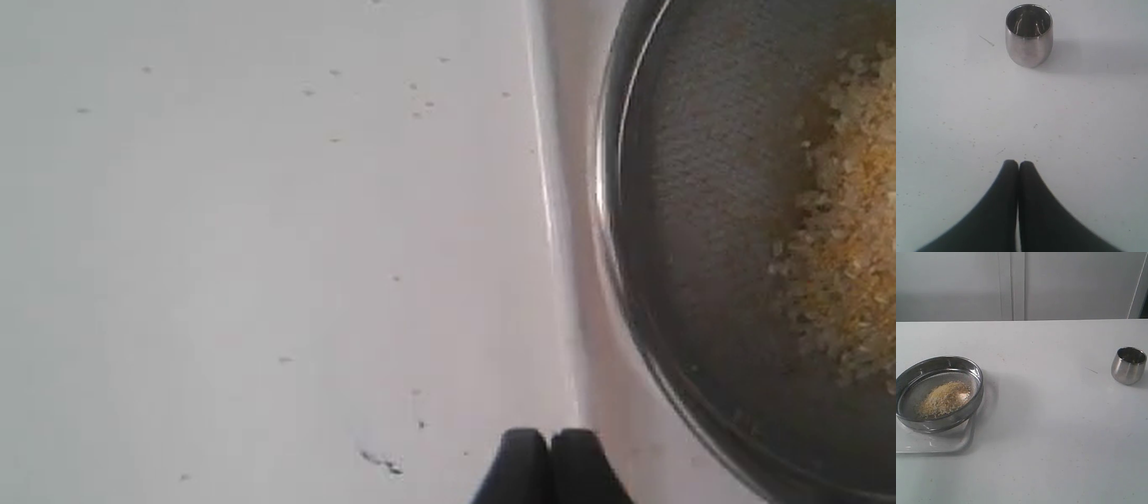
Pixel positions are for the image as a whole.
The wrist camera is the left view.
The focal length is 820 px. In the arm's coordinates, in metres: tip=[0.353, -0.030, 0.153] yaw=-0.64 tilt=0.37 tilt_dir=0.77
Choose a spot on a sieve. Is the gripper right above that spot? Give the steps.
Sieve: at (706, 157)
Going straight down, the gripper lands at: (513, 374)
Offset right in the picture ~ 0.059 m
Offset up in the picture ~ 0.068 m
Picture right, in the arm's axes = (cos(yaw), sin(yaw)) = (cos(-0.64), sin(-0.64)) = (0.802, -0.597)
Picture up, in the arm's axes = (-sin(yaw), cos(yaw)) = (0.597, 0.802)
Move = offset right * picture right + offset up * picture up = 0.059 * (0.802, -0.597) + 0.068 * (0.597, 0.802) = (0.088, 0.019) m
Goal = tip + move = (0.353, -0.030) + (0.088, 0.019) = (0.441, -0.011) m
Length of the move = sqrt(0.088**2 + 0.019**2) = 0.090 m
Lined up (within 0.02 m)? 0.090 >= 0.02, so no
